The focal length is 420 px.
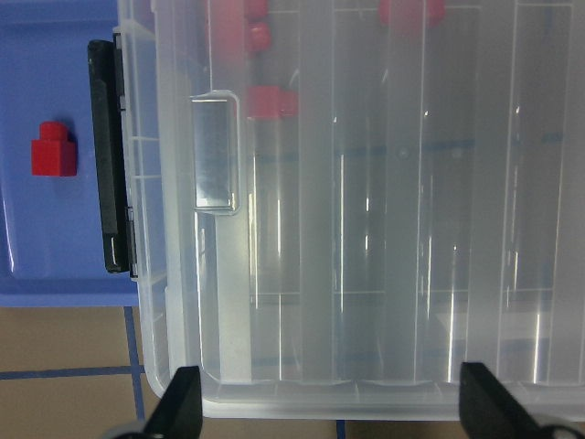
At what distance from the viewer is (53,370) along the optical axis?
508mm

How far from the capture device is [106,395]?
1.676 feet

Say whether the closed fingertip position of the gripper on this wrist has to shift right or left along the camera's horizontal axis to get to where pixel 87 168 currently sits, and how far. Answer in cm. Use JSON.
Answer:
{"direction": "left", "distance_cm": 24.5}

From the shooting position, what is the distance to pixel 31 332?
1.645ft

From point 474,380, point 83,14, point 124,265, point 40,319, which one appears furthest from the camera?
point 40,319

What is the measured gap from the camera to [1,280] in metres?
0.483

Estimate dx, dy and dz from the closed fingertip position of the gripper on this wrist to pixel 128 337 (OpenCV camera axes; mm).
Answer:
(-209, 79, 340)

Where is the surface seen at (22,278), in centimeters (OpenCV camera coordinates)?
(-31.7, 6.7, 49.2)

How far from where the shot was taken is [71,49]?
0.459m

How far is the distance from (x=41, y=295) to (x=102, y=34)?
296mm

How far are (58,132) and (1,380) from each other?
1.021 ft

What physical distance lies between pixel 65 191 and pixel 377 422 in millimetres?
450

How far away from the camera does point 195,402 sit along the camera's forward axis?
0.138m

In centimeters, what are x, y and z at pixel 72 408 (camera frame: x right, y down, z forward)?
(-27.0, 22.8, 51.4)

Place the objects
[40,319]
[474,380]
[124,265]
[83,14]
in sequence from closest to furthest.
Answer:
[474,380]
[124,265]
[83,14]
[40,319]

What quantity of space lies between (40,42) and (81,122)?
94 millimetres

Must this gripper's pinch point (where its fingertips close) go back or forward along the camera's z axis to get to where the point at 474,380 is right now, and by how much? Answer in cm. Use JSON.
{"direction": "back", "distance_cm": 2.6}

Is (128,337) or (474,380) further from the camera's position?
(128,337)

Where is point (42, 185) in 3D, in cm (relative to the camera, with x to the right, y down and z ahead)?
(-28.6, -4.1, 47.9)

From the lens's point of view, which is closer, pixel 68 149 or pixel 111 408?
pixel 68 149

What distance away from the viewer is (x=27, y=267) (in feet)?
1.611

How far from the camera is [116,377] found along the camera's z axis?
507mm

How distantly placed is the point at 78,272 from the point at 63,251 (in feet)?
0.096

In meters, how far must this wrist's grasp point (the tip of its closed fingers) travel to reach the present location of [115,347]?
0.420

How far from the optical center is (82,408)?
51.4 cm

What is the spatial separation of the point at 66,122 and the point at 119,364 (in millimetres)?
286
